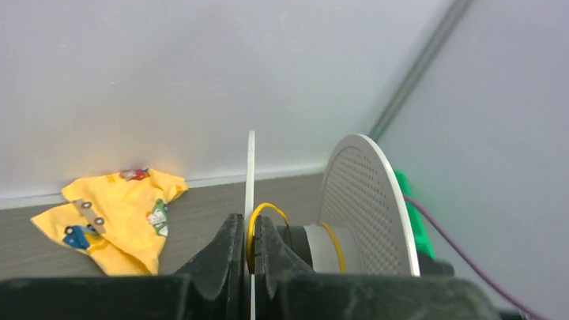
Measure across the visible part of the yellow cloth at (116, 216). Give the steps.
True size ≈ 20.5 cm
Endpoints: (65, 198), (167, 234)
Size in the image = √((167 − 65)² + (234 − 198)²) = 108 px
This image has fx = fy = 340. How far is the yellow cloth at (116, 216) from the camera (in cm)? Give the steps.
Depth = focal length × true size ÷ size in the image = 340 × 20.5 ÷ 108 = 64.5 cm
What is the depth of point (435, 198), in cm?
86.3
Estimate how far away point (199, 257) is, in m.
0.10
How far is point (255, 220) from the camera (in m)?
0.14
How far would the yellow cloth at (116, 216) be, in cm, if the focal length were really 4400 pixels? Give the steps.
Depth = focal length × true size ÷ size in the image = 4400 × 20.5 ÷ 108 = 835.2 cm
